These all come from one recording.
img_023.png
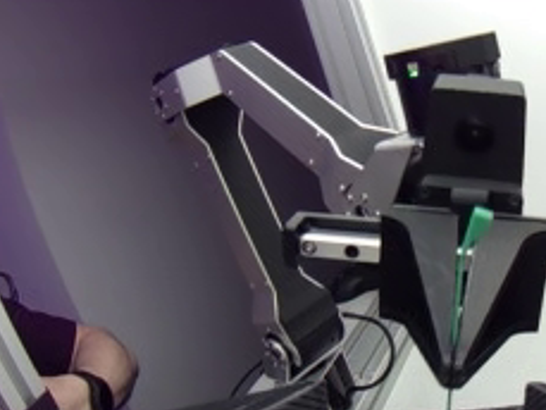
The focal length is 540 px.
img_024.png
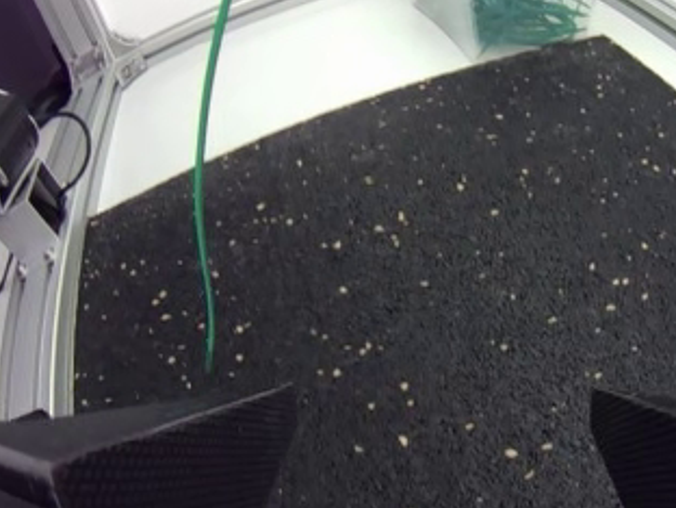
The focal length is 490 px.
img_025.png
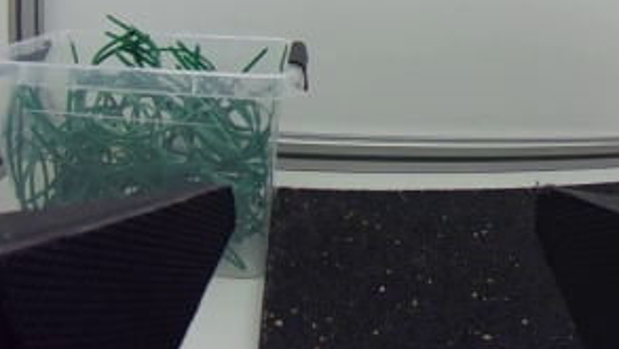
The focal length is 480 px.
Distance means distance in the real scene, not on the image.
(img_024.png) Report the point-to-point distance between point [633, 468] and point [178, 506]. 79 mm.
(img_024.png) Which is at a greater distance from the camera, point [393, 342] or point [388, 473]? Point [393, 342].
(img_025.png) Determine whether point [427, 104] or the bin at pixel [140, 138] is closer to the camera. The bin at pixel [140, 138].
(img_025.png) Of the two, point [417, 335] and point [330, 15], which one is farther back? Point [330, 15].
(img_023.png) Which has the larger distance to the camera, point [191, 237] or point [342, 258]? Point [191, 237].
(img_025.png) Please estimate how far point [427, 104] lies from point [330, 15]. 179 mm.
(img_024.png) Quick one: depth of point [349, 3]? 659 mm.
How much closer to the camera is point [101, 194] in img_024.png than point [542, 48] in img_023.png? 179 mm.
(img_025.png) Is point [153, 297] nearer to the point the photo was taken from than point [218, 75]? Yes.
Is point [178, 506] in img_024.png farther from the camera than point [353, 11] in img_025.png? No.
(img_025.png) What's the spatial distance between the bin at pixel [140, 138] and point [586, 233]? 315 mm.
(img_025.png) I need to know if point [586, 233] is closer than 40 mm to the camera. No.
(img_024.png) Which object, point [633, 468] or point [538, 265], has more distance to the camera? Point [538, 265].
